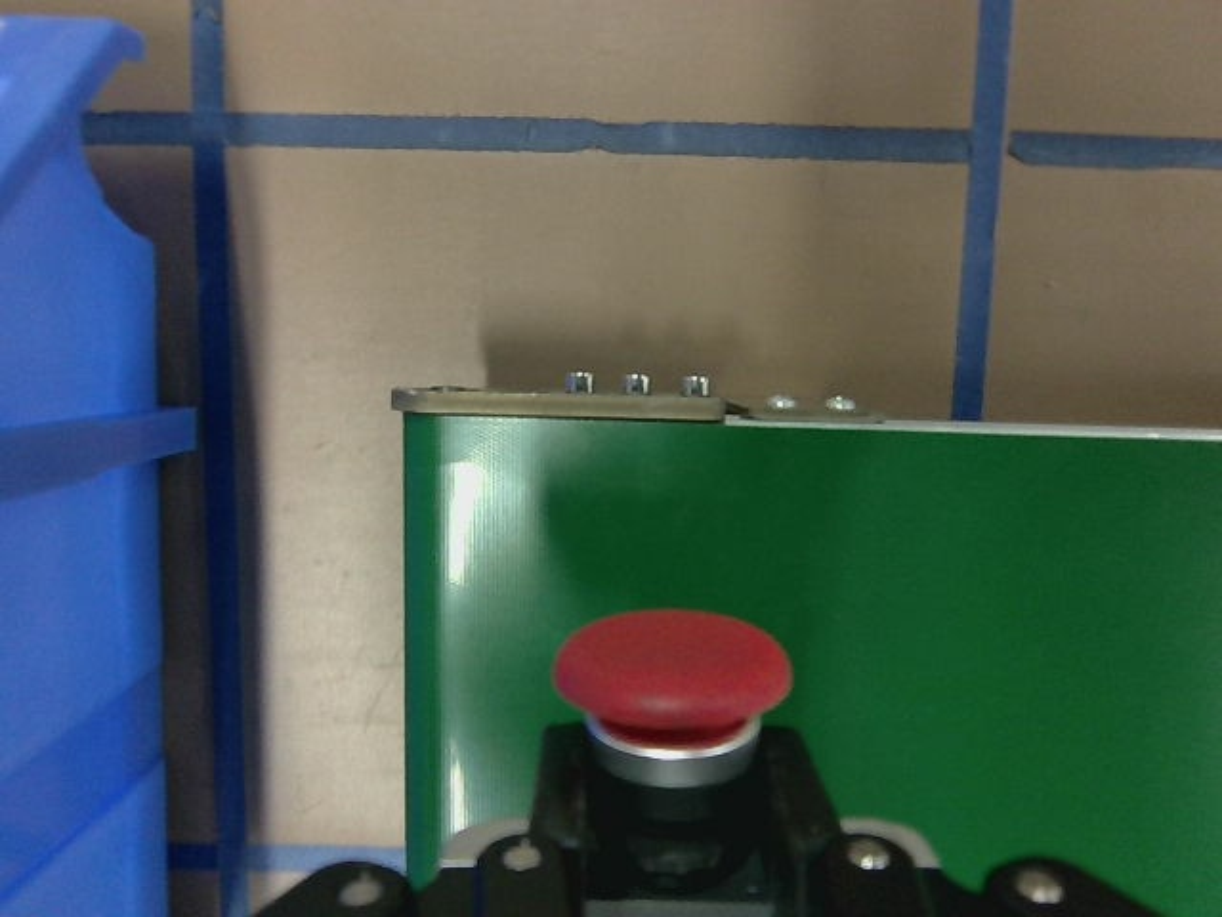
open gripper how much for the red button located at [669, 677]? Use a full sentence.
The estimated width of the red button located at [669, 677] is 4.1 centimetres.
